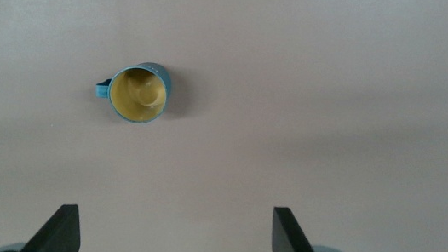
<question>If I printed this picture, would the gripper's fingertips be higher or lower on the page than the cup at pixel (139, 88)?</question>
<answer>Lower.</answer>
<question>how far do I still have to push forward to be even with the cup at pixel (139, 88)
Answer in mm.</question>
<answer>394 millimeters.</answer>
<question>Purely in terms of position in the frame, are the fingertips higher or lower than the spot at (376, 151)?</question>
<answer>Lower.</answer>
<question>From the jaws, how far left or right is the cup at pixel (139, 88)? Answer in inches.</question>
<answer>Left 3 inches.</answer>
